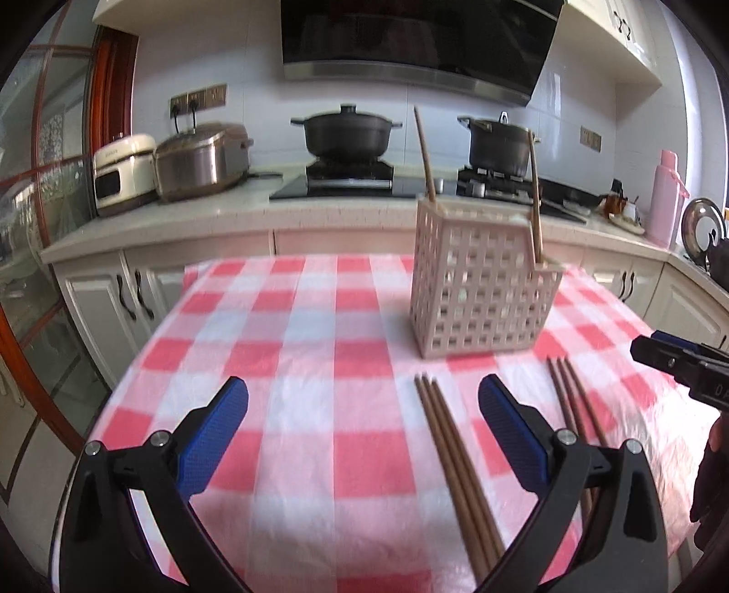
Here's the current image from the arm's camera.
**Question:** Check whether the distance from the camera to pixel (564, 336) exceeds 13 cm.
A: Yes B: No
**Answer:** A: Yes

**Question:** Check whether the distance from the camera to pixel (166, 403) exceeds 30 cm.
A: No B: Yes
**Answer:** A: No

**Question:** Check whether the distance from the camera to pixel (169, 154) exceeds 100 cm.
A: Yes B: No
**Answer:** B: No

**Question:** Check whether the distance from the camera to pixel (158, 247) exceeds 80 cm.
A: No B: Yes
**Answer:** A: No

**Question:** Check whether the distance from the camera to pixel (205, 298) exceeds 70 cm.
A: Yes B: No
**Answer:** B: No

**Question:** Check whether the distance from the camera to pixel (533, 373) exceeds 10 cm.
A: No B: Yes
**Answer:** B: Yes

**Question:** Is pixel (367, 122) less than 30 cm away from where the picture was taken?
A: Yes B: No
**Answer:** B: No

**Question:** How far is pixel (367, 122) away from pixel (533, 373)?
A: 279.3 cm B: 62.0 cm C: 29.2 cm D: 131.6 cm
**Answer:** B: 62.0 cm

